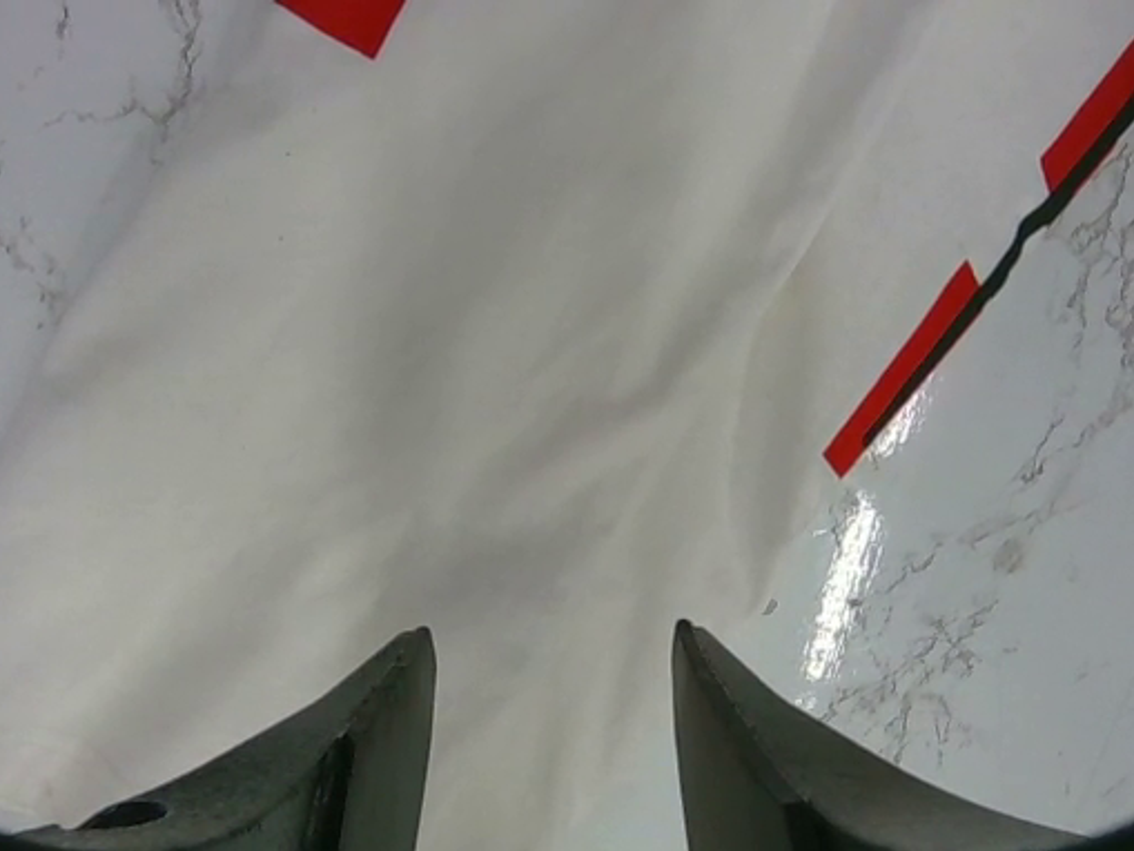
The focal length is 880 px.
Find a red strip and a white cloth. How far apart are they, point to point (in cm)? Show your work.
Red strip: pixel (845, 446), depth ~ 27.3 cm
White cloth: pixel (428, 350), depth ~ 23.5 cm
Difference across the image ~ 12.7 cm
Depth difference = 27.3 - 23.5 = 3.8 cm
Total distance = sqrt(difference across the image**2 + depth difference**2) = sqrt(12.7**2 + 3.8**2) = 13.3 cm
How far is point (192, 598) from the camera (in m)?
0.243
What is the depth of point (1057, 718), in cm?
33.3
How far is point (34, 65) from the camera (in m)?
0.195
